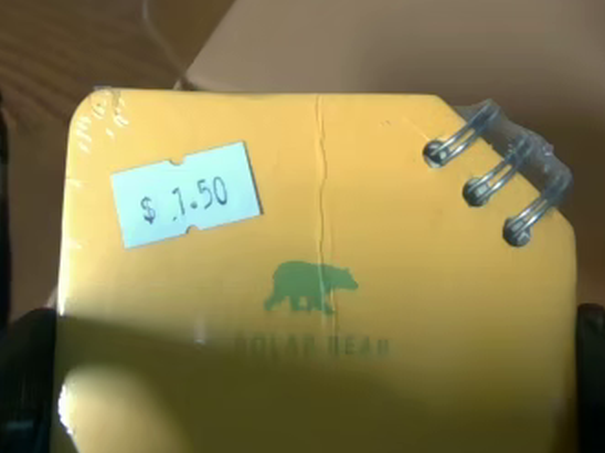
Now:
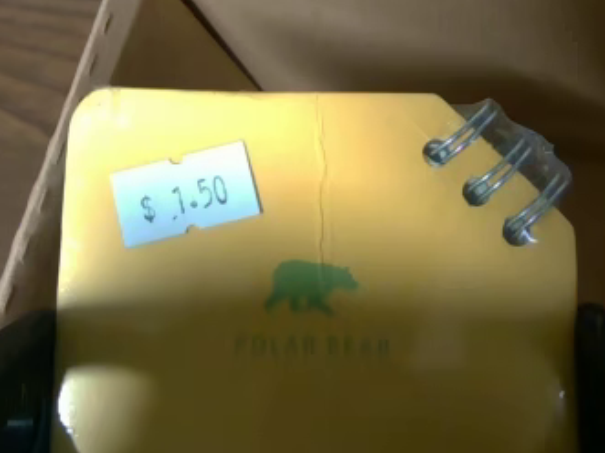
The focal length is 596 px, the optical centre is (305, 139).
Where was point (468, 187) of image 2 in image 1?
moved
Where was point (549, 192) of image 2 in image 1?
on the gripper
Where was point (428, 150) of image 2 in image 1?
moved
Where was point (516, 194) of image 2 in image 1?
moved
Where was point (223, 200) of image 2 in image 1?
moved
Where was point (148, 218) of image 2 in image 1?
moved
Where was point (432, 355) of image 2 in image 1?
moved
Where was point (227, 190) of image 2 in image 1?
moved
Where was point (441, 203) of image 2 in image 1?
moved
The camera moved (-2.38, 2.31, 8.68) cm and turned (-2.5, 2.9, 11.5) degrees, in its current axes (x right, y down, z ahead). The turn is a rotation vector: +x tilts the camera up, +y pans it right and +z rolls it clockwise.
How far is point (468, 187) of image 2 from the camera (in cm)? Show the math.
In image 1: it moved, so can't triangulate
Depth by eye: about 8.8 cm
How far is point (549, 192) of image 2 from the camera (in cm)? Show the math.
In image 1: it moves with the camera, so can't triangulate
Depth by eye: about 8.8 cm
